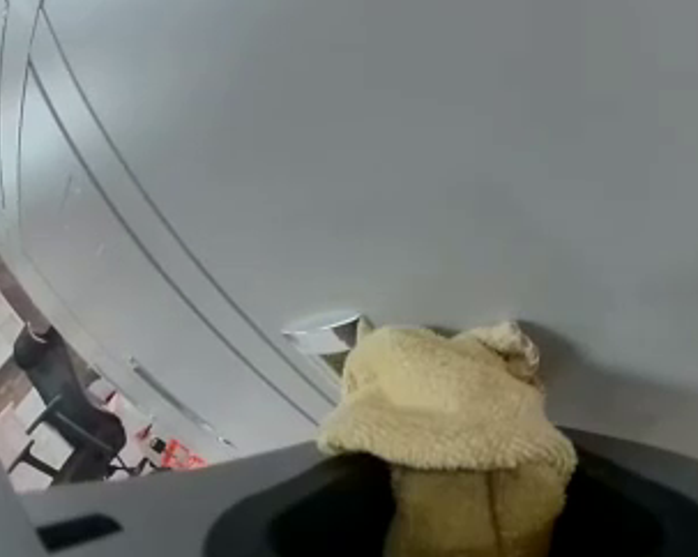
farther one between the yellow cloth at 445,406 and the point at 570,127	The yellow cloth at 445,406
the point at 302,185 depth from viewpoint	8.7 cm
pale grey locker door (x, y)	613,56
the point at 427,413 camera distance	7.8 cm
